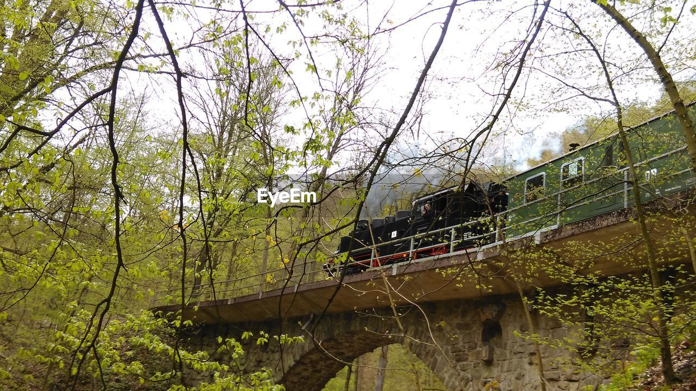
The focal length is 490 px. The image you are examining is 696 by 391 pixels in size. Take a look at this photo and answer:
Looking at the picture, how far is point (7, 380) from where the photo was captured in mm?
8062

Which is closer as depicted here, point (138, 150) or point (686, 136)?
point (686, 136)

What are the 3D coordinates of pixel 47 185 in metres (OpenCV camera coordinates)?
(-5.44, -0.17, 8.80)

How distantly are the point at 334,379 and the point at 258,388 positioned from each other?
1464 cm

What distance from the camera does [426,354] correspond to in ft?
27.4

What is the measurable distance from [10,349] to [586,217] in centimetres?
1217

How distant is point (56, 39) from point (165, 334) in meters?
9.13

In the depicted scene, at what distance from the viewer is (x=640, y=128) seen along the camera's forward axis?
237 inches

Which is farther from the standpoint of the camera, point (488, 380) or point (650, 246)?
point (488, 380)

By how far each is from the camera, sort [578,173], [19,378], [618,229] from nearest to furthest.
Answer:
[618,229] < [578,173] < [19,378]

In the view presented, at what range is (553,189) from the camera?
7.31 meters

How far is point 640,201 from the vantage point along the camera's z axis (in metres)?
5.39

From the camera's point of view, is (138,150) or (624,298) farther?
(138,150)

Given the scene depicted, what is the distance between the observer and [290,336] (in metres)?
11.0

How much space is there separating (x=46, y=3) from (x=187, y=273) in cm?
497

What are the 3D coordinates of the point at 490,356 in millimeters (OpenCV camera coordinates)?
(2108, 2390, 7215)

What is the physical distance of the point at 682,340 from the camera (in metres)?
5.05

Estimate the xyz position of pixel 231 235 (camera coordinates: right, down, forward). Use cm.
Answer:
(-248, 86, 1033)

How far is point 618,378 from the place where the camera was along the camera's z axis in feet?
17.0

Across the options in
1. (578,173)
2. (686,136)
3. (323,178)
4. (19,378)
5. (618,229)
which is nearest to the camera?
(323,178)

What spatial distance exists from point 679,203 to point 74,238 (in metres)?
9.89

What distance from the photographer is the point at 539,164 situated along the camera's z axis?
26.5 feet

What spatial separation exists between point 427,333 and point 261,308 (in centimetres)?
488
